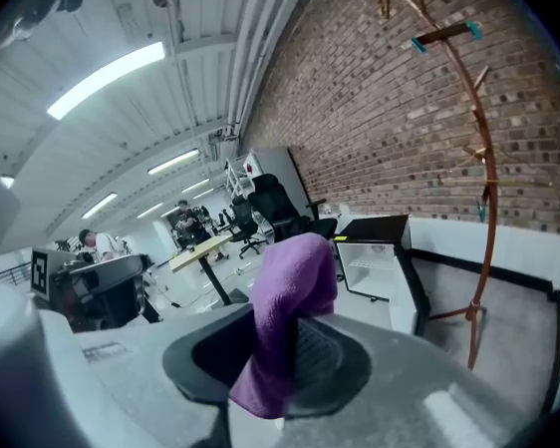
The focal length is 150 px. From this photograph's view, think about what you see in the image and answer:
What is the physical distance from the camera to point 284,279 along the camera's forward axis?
0.093m

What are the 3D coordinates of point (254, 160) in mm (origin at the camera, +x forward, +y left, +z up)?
(1818, 315, 811)

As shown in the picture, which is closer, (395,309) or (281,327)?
(281,327)

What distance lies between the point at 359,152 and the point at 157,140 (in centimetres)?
328.9

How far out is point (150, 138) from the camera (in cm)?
198.2

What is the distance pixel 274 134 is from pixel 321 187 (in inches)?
44.30

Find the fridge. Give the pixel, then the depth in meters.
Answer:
[376,265], 0.860 meters

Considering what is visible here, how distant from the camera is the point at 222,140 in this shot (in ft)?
10.198

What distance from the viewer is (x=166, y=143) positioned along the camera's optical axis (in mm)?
2319

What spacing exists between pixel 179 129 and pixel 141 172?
5.173 ft

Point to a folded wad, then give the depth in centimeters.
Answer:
[291,297], 8.8 centimeters

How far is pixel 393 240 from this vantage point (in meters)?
0.670

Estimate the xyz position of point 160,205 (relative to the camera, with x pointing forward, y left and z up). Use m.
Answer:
(3.786, 3.577, 0.604)

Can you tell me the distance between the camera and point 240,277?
1.997 m

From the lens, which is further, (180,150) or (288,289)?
(180,150)

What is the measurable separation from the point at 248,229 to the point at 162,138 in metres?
2.479

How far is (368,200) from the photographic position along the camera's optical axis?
4.369 feet

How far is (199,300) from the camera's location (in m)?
1.796

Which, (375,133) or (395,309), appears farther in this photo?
(375,133)
